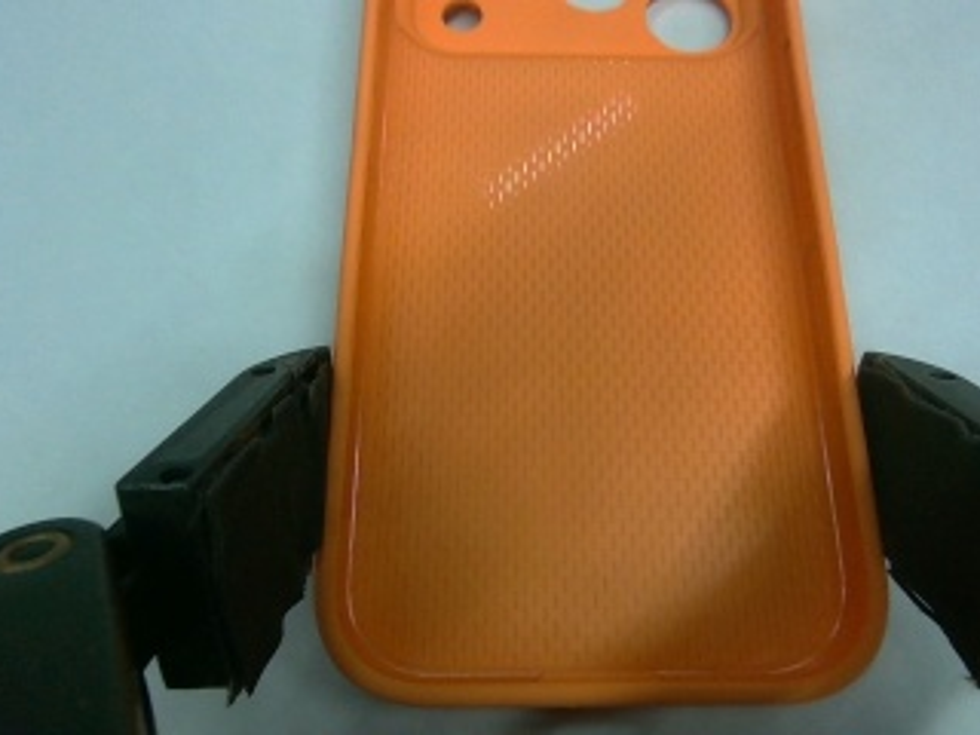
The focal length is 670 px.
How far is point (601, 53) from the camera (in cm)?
11.3
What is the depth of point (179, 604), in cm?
6.4
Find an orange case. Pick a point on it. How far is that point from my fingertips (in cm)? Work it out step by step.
Where the fingertips would meet: pixel (586, 412), depth ≈ 11.4 cm
Orange case: pixel (598, 546), depth ≈ 8.8 cm
Ahead = object depth - fingertip depth = 8.8 - 11.4 = -2.6 cm
Right of the fingertips ≈ 0.0 cm
Down from the fingertips ≈ 1.6 cm
Straight-line distance = sqrt(ahead^2 + right^2 + down^2) = sqrt((-2.6)^2 + 0.0^2 + 1.6^2) = 3.1 cm
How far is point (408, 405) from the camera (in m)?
0.094
